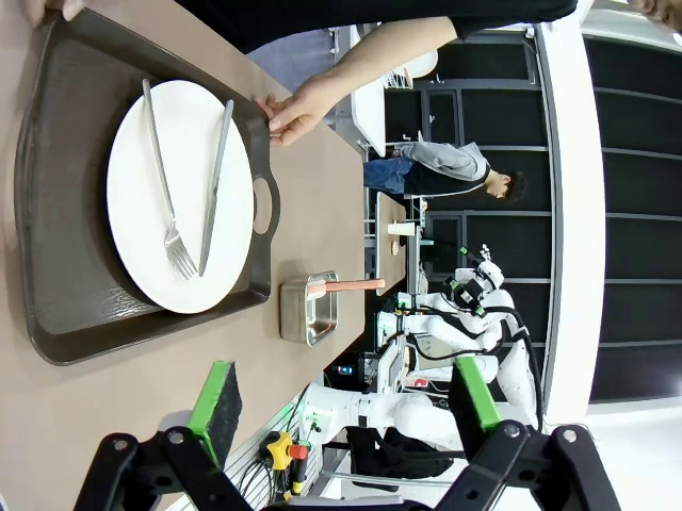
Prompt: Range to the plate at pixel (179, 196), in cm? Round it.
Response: about 39 centimeters

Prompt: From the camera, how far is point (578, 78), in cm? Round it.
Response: about 364 centimeters

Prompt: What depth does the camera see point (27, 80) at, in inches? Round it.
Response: about 8 inches

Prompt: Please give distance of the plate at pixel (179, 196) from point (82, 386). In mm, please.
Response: about 222 millimeters

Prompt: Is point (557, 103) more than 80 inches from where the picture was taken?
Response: yes

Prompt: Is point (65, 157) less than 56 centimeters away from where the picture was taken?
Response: yes

